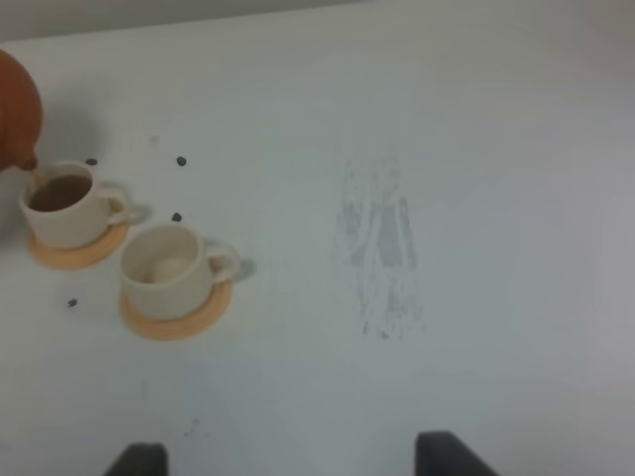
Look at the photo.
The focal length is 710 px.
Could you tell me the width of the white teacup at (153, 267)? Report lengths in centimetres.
Around 5.7 centimetres, I'd say.
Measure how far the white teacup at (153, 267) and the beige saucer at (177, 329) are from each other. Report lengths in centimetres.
~4.8 centimetres
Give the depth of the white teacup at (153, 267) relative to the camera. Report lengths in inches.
Estimated at 18.4 inches.
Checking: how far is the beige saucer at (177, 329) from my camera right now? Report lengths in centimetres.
Roughly 44.7 centimetres.
